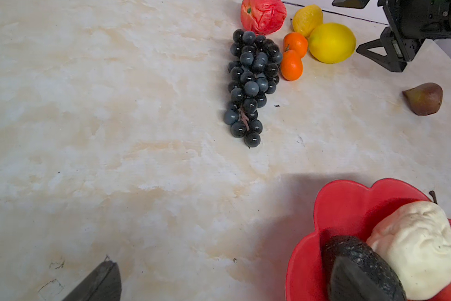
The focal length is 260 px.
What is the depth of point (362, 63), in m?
0.521
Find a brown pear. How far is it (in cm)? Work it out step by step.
Pixel: (423, 98)
Opposite edges: (420, 85), (430, 114)
Size in the image = √((430 − 420)² + (114 − 85)²) = 31 px
True size ≈ 4.9 cm
Depth = focal length × true size / size in the image = 260 × 4.9 / 31 = 41.1 cm
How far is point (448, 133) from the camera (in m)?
0.462
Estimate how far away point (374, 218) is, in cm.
27.5
